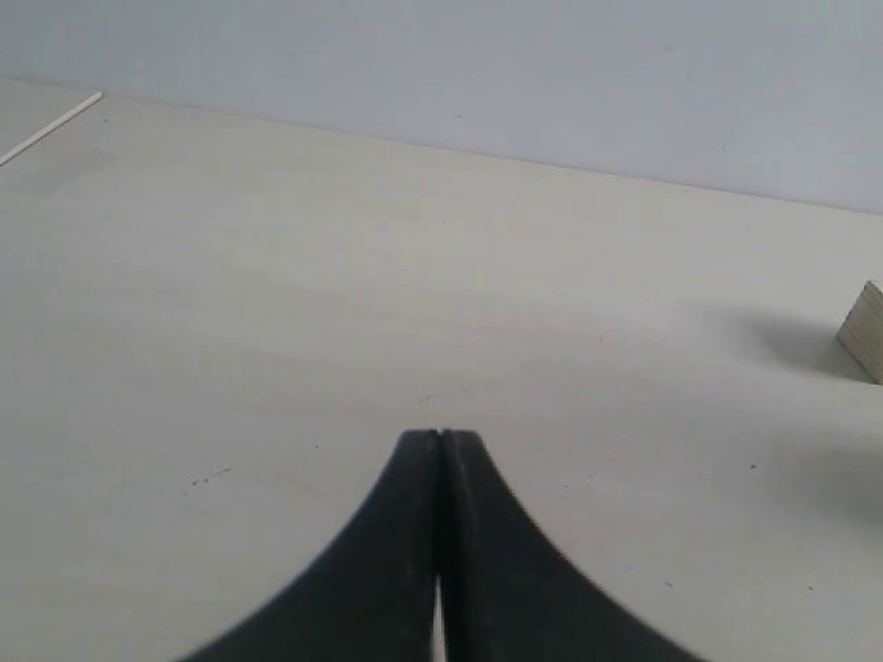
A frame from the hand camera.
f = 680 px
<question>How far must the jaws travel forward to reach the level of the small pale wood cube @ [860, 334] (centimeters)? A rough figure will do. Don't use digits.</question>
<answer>Thirty-three centimetres.</answer>
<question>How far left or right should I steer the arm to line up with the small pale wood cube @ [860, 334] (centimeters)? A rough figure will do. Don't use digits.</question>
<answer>Right by twenty-eight centimetres.</answer>
